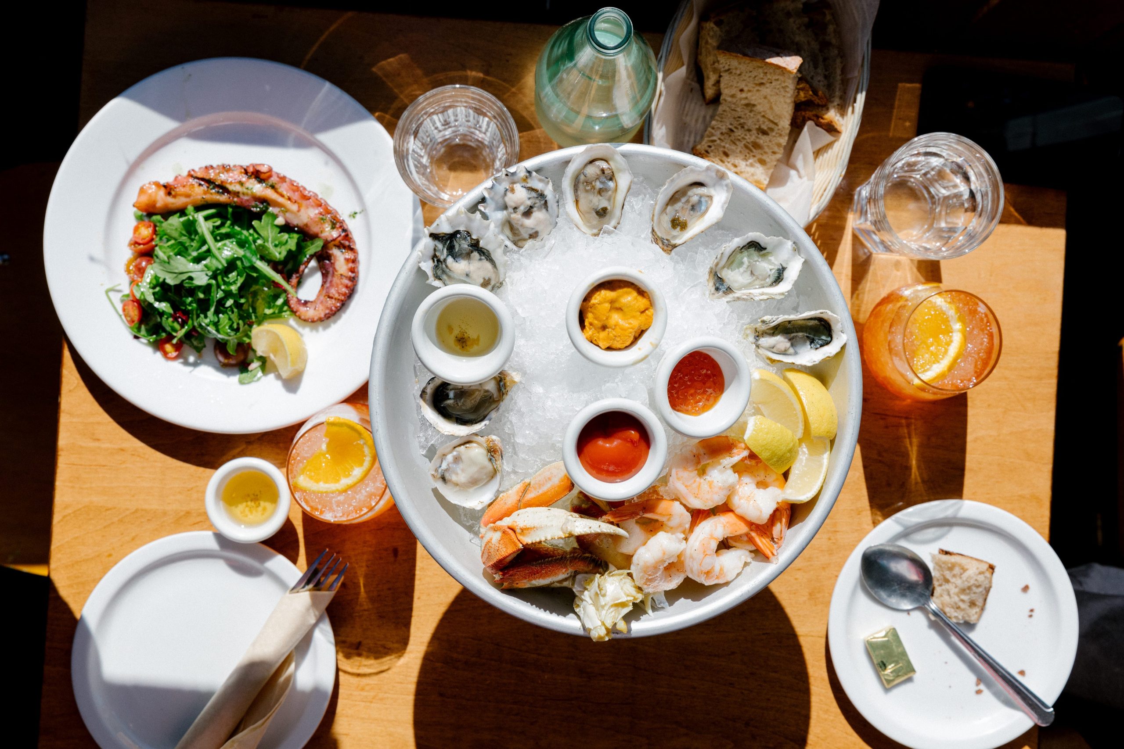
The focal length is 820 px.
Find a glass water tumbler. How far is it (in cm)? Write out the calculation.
Pixel: (930, 199)
Opposite edges: (854, 228), (998, 173)
Span in pixels = √((998 − 854)² + (228 − 173)²) = 154 px
Physical span ≈ 11.4 cm
Depth = focal length × physical span / span in pixels = 820 × 11.4 / 154 = 60.7 cm
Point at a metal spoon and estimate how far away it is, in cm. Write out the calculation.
Pixel: (914, 593)
Opposite edges: (867, 548), (1051, 721)
Span in pixels = √((1051 − 867)² + (721 − 548)²) = 253 px
Physical span ≈ 18.4 cm
Depth = focal length × physical span / span in pixels = 820 × 18.4 / 253 = 59.6 cm
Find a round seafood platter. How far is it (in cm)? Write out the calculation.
Pixel: (615, 390)
Opposite edges: (548, 625), (686, 154)
Span in pixels = √((686 − 548)² + (625 − 154)²) = 491 px
Physical span ≈ 30.6 cm
Depth = focal length × physical span / span in pixels = 820 × 30.6 / 491 = 51.1 cm
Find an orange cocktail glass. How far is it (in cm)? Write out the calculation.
Pixel: (931, 342)
Opposite edges: (862, 345), (1002, 339)
Span in pixels = √((1002 − 862)² + (345 − 339)²) = 140 px
Physical span ≈ 10.0 cm
Depth = focal length × physical span / span in pixels = 820 × 10.0 / 140 = 58.6 cm
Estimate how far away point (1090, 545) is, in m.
0.822
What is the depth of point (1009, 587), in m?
0.613
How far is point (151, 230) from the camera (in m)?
0.612
